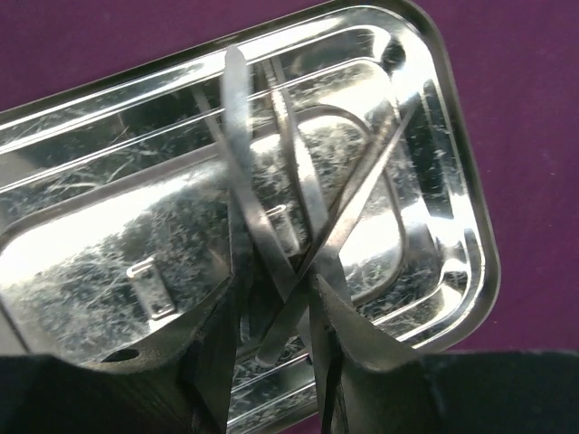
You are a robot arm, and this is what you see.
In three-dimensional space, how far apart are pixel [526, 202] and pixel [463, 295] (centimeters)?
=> ~5.8 centimeters
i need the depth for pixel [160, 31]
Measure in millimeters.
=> That's 136 millimeters.
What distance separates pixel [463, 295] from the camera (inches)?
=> 7.1 inches, roughly.
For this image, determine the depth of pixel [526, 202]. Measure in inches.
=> The camera is 7.1 inches from pixel [526, 202].
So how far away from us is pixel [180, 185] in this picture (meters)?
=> It's 0.146 meters away.
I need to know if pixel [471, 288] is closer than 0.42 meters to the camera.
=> yep
